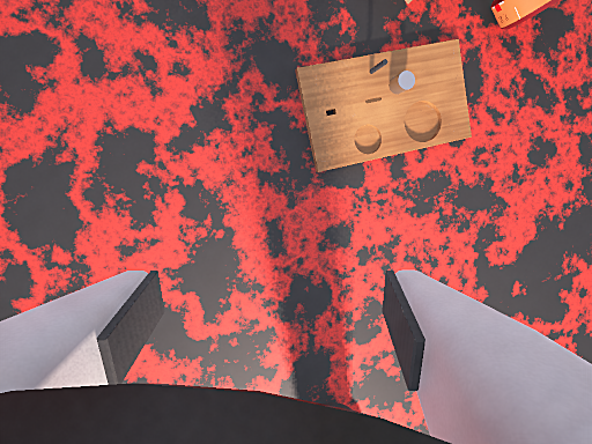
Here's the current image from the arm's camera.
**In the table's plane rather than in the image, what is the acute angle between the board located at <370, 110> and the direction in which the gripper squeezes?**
12°

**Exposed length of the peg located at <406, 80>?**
2.4 centimeters

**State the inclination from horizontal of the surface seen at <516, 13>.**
79°

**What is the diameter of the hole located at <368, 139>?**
3.3 centimeters

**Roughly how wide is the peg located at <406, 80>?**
1.9 centimeters

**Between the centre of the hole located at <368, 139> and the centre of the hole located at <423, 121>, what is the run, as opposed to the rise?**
7.1 centimeters

